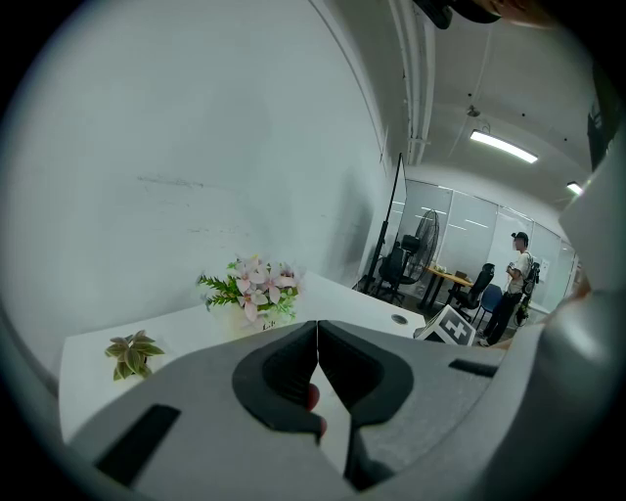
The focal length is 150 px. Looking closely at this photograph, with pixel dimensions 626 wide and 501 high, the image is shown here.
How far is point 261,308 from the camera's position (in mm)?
250

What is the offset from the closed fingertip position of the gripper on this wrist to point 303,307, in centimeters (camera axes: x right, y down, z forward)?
(-4.1, 13.3, 34.5)

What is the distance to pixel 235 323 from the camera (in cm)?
30.1

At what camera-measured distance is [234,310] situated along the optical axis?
0.958 ft

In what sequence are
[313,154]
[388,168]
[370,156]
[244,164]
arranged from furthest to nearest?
[388,168] → [370,156] → [313,154] → [244,164]

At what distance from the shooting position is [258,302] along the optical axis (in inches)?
9.42

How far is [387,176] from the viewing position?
8.576 ft

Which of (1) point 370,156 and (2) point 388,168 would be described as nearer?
(1) point 370,156

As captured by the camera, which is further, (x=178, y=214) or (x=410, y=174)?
(x=410, y=174)

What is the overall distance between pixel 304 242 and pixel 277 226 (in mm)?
238

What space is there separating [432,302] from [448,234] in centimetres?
155.5

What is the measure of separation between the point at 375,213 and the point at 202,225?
2486 mm

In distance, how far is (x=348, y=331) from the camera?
0.285 feet

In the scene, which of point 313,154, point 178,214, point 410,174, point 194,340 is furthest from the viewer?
point 410,174

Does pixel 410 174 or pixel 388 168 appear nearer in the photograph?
pixel 388 168

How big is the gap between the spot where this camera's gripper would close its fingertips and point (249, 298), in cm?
18.3

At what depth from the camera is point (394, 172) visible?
297.3 centimetres

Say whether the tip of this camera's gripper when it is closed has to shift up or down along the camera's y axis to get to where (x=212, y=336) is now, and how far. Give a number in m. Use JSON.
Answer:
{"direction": "down", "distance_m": 0.134}

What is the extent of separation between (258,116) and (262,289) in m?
0.510

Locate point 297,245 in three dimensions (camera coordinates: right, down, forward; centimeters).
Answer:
(-8.3, -2.4, 75.3)

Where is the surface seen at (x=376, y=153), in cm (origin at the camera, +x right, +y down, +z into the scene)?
(76.1, -118.9, 154.7)

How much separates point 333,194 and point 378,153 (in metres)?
1.333

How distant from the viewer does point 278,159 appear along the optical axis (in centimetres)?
48.6

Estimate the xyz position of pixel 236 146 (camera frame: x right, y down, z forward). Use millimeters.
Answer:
(-223, -297, 344)

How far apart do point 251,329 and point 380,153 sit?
2313 mm

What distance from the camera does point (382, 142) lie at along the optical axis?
169.8 centimetres

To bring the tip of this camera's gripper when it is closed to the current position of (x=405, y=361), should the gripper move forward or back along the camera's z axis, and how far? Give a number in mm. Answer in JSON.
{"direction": "back", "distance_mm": 59}
